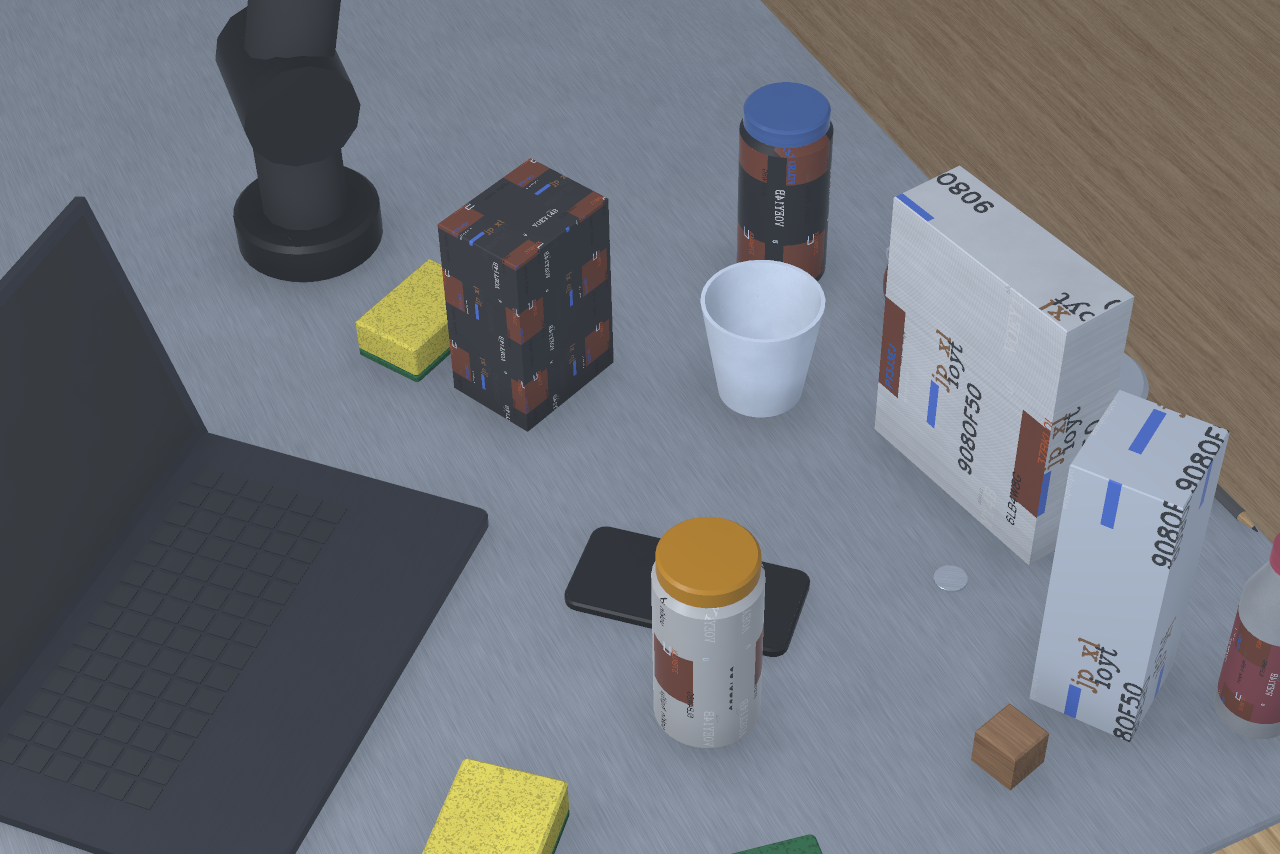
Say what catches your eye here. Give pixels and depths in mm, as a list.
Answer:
- box (1125, 562): 1254 mm

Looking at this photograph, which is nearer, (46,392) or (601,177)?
(46,392)

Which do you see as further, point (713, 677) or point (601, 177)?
point (601, 177)

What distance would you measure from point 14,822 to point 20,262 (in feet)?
1.129

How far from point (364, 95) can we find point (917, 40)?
131.3 centimetres

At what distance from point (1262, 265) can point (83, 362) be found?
1.646 meters

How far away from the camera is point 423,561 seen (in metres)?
1.450

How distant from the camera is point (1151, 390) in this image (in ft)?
8.156

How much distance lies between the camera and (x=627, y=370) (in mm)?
1595

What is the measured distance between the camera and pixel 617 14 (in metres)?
1.918

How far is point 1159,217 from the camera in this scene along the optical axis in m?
2.703

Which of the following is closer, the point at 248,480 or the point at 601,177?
the point at 248,480

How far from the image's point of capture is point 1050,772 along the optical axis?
133.6 cm

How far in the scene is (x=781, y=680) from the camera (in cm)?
139.0

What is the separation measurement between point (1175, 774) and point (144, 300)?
827mm

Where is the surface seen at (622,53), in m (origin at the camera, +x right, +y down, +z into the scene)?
(-0.015, -0.318, 1.876)

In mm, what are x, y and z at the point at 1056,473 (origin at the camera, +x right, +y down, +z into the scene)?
(265, 30, 1402)

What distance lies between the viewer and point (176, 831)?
130.1cm
